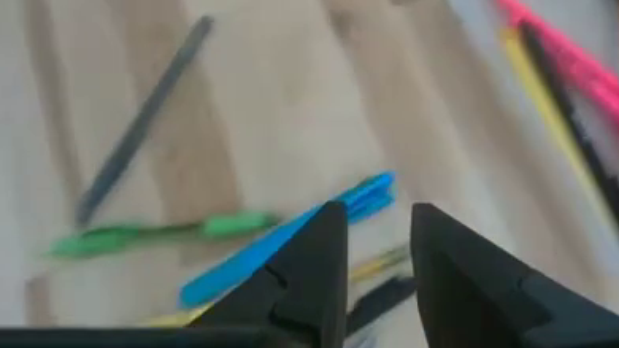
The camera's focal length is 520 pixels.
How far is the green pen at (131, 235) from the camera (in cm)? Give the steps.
Real span: about 12.8 cm
Edge pixels: (53, 247), (273, 214)
Span in the image = sqrt((273 - 53)^2 + (247 - 214)^2) = 222 px
Distance from the camera = focal length * real span / span in the image = 520 * 12.8 / 222 = 30.0 cm
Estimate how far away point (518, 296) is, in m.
0.07
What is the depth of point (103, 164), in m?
0.32
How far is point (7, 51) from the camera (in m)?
0.35
